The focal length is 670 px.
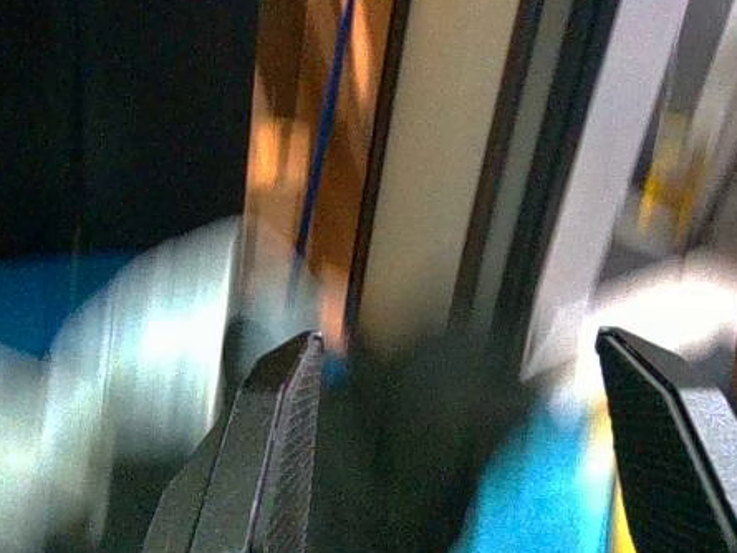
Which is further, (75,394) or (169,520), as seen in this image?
(75,394)

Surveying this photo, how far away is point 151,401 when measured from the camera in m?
0.23

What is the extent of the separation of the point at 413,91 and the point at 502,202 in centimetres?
24.3

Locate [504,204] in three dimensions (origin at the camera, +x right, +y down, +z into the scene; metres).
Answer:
(0.204, -0.108, 1.003)

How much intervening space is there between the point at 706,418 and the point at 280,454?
2.04 inches

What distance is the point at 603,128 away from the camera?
103.6 centimetres

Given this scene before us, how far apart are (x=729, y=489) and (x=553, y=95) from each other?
955 mm

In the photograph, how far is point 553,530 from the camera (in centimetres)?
20.4

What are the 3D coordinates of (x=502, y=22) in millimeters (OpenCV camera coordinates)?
(184, -349, 906)

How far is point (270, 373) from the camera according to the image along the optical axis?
9.2 centimetres

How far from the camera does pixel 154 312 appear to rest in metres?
0.25

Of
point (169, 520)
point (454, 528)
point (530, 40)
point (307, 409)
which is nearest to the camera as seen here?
point (169, 520)

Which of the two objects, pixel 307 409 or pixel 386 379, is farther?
pixel 386 379

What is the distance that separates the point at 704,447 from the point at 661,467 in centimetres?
1.1

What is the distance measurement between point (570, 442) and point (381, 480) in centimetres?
6.5

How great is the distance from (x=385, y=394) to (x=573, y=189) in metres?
0.89

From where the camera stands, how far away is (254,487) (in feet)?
0.24

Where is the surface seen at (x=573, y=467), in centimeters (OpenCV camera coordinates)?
(6.7, 6.2, 21.7)

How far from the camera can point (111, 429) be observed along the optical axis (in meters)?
0.23

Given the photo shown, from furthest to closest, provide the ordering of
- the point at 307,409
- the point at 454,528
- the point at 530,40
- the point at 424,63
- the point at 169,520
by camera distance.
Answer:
the point at 424,63, the point at 530,40, the point at 454,528, the point at 307,409, the point at 169,520

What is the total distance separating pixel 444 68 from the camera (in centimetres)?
101.3

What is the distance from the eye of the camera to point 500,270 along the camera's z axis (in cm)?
106.3

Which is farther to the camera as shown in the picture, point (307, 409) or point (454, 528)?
point (454, 528)
